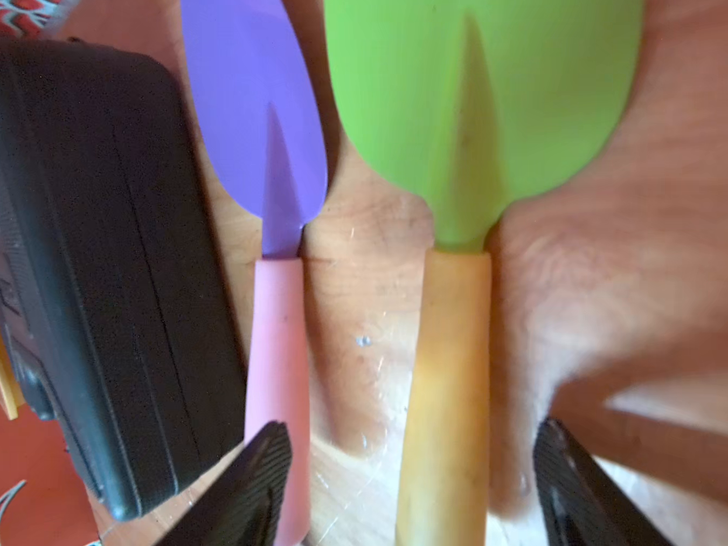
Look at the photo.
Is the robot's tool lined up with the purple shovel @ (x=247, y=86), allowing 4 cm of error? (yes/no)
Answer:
no
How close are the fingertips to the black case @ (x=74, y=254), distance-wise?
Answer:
roughly 14.6 cm
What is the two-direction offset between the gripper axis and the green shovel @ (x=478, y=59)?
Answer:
right 1.5 cm, up 8.4 cm
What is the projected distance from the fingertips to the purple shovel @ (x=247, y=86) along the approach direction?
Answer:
roughly 7.8 cm
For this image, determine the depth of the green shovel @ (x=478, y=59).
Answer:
roughly 8.6 cm
